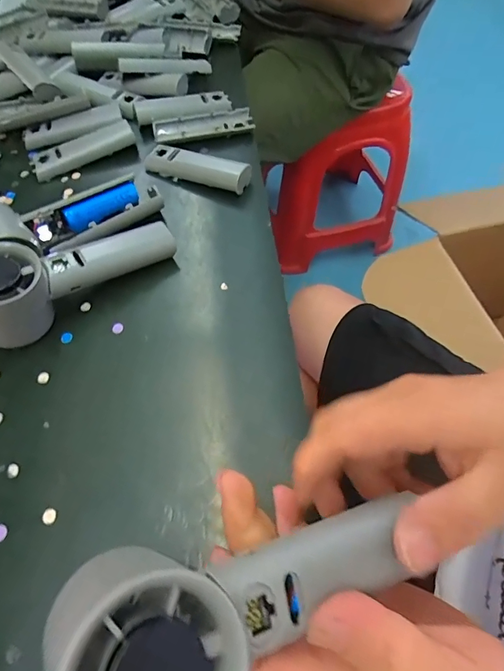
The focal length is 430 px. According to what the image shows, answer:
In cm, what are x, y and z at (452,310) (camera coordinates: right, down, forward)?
(42.7, -5.5, 92.3)

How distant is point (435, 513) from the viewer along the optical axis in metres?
0.179

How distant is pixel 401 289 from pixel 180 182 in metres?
0.626

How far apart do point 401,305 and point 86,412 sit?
2.543 ft

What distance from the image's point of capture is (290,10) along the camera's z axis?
2.709 feet

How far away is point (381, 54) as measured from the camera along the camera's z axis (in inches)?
33.27

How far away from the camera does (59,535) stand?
0.258 m

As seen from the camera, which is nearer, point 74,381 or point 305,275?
point 74,381

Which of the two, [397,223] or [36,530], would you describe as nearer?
[36,530]

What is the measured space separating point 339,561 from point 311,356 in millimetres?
518

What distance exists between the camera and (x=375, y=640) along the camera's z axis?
6.05 inches

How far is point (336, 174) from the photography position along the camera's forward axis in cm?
158.5

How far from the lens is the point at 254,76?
82.4 centimetres

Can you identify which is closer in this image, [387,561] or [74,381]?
[387,561]

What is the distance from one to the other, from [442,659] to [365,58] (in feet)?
3.153

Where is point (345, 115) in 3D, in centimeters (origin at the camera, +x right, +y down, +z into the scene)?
(19.5, -46.0, 87.6)

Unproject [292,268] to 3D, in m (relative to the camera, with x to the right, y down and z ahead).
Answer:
(0.134, -0.225, 1.418)

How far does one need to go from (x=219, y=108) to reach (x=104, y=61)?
0.511 feet

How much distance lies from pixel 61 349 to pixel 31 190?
194 mm

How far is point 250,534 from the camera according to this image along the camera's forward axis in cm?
18.4

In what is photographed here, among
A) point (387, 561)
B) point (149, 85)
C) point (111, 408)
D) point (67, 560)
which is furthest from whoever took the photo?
point (149, 85)

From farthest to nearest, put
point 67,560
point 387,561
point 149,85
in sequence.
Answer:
point 149,85 → point 67,560 → point 387,561

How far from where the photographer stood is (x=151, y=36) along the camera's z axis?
509 mm
